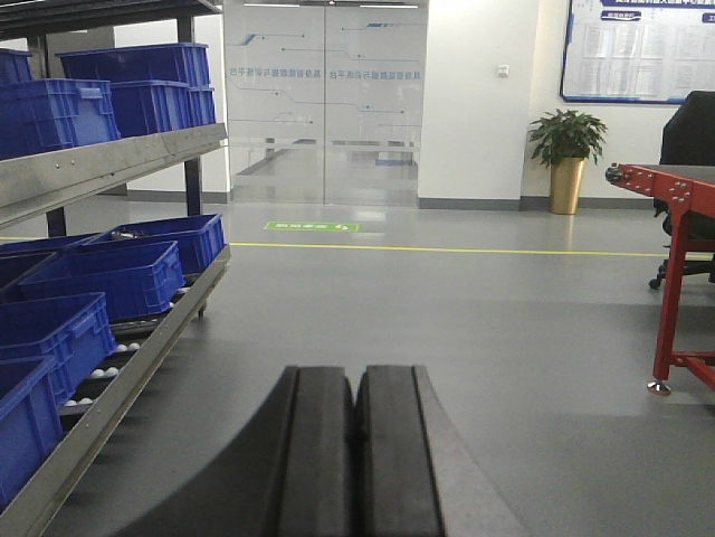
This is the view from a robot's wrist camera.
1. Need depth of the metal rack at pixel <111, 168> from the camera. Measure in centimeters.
124.6
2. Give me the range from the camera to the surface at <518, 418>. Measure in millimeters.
1783
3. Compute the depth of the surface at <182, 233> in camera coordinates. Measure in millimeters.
2078
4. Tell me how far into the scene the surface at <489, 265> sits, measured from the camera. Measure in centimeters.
340.3
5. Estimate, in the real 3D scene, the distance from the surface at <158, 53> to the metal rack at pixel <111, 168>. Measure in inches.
33.5
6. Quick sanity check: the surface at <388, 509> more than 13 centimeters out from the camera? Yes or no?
no
